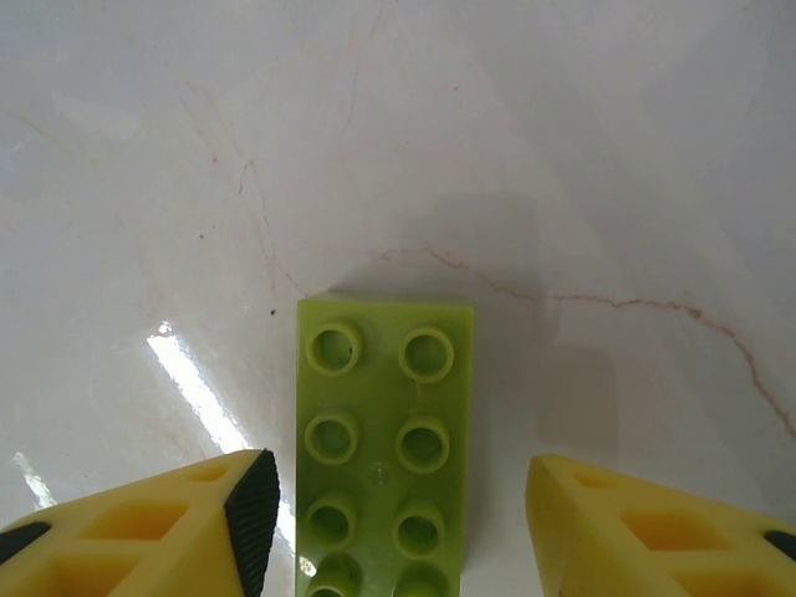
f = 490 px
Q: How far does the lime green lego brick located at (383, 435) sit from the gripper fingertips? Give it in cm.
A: Looks like 0.9 centimetres.
